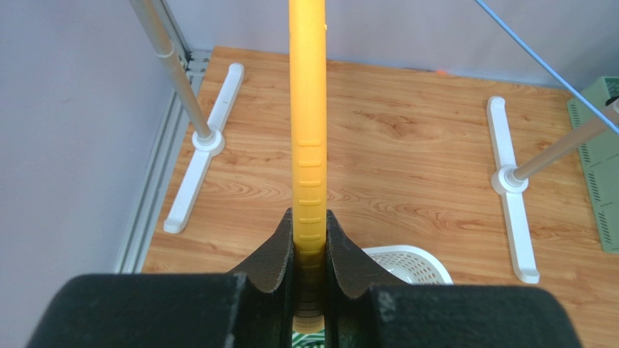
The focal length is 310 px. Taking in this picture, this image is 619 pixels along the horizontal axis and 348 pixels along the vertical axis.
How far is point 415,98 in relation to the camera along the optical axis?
680 millimetres

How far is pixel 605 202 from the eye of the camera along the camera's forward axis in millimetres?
573

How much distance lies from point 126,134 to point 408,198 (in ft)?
1.769

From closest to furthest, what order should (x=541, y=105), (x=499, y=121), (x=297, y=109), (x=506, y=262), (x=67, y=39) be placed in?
1. (x=297, y=109)
2. (x=67, y=39)
3. (x=506, y=262)
4. (x=499, y=121)
5. (x=541, y=105)

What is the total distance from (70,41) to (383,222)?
0.558m

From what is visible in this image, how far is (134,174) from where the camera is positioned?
610 mm

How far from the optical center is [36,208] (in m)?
0.407

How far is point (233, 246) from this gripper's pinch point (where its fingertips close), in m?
0.446

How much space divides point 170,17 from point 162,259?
0.489 meters

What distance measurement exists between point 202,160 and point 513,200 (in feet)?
1.925

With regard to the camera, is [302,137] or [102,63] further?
[102,63]

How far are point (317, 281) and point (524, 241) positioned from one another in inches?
23.03

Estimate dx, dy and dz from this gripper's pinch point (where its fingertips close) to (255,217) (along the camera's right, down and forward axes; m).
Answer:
(-0.108, 0.056, 0.429)

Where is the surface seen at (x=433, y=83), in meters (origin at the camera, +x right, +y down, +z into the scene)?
(0.265, -0.209, 0.696)

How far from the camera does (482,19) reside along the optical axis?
583 mm

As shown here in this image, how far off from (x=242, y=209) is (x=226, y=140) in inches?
5.85

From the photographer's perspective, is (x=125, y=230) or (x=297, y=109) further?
(x=125, y=230)

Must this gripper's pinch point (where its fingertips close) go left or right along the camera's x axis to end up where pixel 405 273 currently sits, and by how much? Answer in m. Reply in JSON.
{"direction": "right", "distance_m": 0.159}

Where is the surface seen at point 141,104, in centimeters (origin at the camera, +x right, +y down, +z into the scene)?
(-33.8, -14.3, 61.1)

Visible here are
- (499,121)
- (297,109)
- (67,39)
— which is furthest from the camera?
(499,121)

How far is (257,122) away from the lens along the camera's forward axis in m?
0.651

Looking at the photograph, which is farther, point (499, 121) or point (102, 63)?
point (499, 121)

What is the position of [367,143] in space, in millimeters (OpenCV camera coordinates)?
(109, -68, 638)

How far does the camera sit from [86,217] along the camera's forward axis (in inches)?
19.46

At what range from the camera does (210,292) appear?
0.107ft

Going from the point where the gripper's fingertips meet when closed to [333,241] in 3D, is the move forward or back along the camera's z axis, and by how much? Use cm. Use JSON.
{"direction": "back", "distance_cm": 4.8}

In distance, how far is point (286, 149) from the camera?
0.630 m
